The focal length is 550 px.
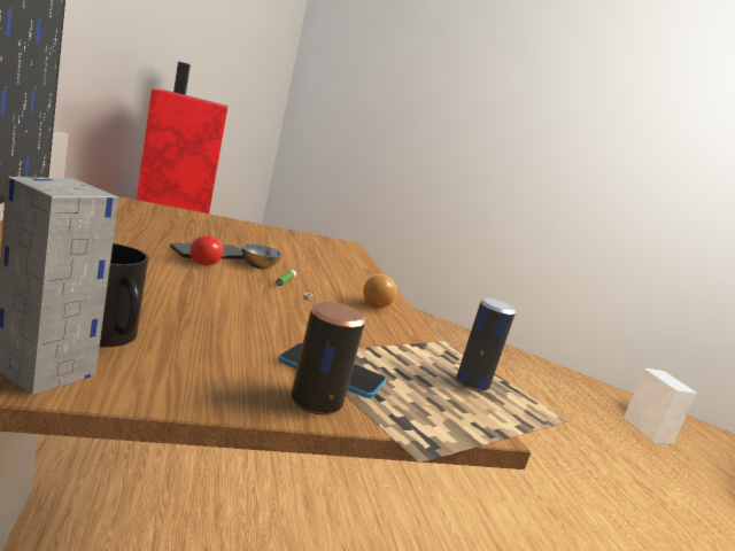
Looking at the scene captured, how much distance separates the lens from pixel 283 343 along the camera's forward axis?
817 mm

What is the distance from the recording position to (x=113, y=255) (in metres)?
0.724

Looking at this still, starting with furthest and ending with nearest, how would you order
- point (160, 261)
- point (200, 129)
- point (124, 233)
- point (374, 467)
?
point (200, 129)
point (374, 467)
point (124, 233)
point (160, 261)

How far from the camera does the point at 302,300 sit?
3.352 feet

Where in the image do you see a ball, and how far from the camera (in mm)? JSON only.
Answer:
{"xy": [379, 290], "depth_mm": 1049}

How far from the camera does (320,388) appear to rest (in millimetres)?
638

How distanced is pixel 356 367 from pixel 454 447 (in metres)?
0.186

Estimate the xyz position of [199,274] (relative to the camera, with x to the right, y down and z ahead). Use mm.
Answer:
(-310, -1, 1013)

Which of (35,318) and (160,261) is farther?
(160,261)

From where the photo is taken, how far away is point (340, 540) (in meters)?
1.760

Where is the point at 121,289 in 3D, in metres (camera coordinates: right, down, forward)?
(-0.298, 0.017, 0.664)

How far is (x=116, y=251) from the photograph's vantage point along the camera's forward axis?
2.374ft

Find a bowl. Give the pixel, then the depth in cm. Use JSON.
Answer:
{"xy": [260, 260], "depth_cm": 111.2}

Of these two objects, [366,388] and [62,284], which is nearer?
[62,284]

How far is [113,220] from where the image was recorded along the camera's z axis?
563 mm

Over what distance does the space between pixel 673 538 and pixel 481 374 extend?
1992 millimetres

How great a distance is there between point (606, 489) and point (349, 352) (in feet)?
7.516

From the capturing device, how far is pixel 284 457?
6.875 ft

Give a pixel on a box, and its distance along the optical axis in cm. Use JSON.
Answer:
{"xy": [53, 279], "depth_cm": 52.7}

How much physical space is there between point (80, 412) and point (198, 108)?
96.97 inches

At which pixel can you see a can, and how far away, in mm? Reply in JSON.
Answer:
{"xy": [485, 344], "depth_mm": 802}
